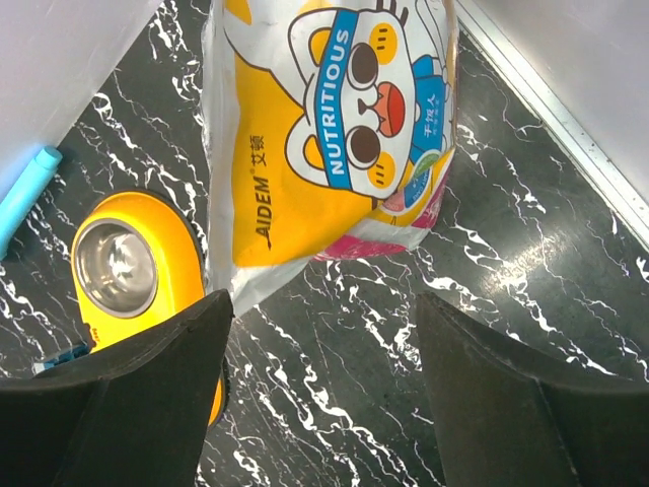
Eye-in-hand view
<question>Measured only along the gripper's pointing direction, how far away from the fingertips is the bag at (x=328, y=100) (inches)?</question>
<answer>5.1</answer>
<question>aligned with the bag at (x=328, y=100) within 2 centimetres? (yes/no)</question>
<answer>Yes</answer>
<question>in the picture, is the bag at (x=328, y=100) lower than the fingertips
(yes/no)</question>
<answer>No</answer>
